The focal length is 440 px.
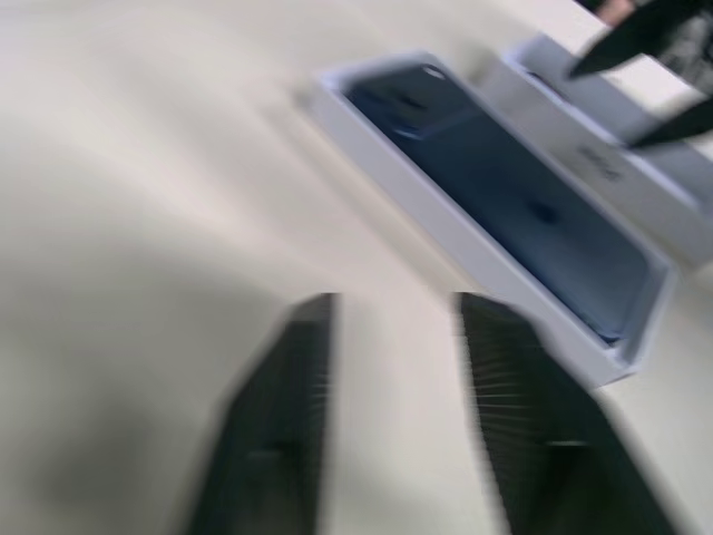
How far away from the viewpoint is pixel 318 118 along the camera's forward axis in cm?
20.0

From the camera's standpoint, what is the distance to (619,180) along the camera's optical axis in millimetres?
271

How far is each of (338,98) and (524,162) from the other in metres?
0.096

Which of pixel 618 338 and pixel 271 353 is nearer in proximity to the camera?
pixel 271 353

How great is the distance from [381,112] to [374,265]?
2.87 inches

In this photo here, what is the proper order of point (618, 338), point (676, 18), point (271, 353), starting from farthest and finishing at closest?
point (676, 18) → point (618, 338) → point (271, 353)

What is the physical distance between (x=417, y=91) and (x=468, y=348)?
0.513ft

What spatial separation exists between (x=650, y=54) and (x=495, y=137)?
0.326 feet

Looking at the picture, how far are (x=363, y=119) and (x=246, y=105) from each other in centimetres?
5.2

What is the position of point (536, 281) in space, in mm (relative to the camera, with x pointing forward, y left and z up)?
(167, -69, -5)

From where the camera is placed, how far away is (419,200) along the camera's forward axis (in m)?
0.182

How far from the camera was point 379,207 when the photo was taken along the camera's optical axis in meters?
0.185

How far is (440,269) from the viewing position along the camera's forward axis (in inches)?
7.01

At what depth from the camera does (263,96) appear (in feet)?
0.645

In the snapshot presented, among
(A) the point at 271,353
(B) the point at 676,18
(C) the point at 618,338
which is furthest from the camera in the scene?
(B) the point at 676,18

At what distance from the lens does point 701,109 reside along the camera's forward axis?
18.8cm

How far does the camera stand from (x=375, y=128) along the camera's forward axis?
18.4 centimetres

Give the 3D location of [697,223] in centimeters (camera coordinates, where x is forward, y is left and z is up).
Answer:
(26.4, -20.9, 2.8)

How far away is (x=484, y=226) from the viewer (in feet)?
0.573

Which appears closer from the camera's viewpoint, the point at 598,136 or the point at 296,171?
the point at 296,171

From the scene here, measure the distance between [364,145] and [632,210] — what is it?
0.186 m

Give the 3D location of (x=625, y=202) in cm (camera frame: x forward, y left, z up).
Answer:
(27.0, -16.7, 4.2)

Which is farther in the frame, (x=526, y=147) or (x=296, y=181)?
(x=526, y=147)
